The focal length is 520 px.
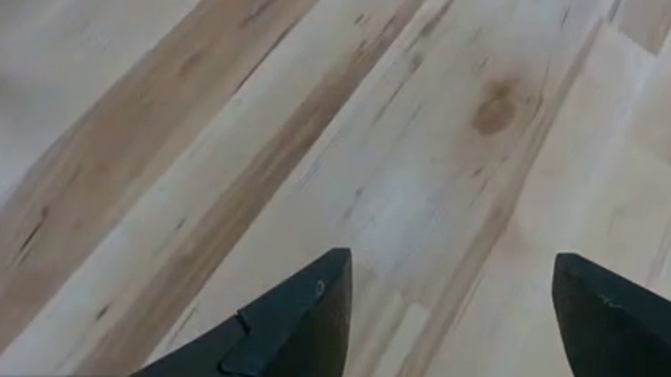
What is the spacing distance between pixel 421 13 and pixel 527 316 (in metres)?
0.170

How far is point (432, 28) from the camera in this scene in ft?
0.922

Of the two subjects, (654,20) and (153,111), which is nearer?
(153,111)

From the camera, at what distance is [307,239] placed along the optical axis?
0.776 feet

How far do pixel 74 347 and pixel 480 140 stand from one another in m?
0.201

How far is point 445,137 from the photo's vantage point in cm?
26.0

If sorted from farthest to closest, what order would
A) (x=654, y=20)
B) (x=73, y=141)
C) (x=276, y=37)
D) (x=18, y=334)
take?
(x=654, y=20), (x=276, y=37), (x=73, y=141), (x=18, y=334)

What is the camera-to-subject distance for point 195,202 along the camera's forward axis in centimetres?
23.7

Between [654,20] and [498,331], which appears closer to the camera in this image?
[498,331]

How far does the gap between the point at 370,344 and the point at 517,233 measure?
0.296ft

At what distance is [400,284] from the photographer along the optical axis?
0.234 meters

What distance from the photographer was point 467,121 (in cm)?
26.5

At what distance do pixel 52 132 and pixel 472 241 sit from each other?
0.635ft

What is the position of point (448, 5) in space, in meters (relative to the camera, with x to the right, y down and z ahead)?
(0.064, -0.103, 0.287)

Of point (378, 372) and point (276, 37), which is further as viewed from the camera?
point (276, 37)

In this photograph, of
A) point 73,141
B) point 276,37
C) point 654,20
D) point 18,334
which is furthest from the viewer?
point 654,20

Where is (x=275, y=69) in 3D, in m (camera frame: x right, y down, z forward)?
(-0.028, -0.058, 0.262)

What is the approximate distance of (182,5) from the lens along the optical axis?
26.8cm

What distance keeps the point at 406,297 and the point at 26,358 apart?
0.150 metres

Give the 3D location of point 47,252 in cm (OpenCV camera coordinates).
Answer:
(-11.4, 2.6, 22.5)

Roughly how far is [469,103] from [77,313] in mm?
202

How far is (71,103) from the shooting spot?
0.807 ft

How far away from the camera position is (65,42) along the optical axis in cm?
25.5
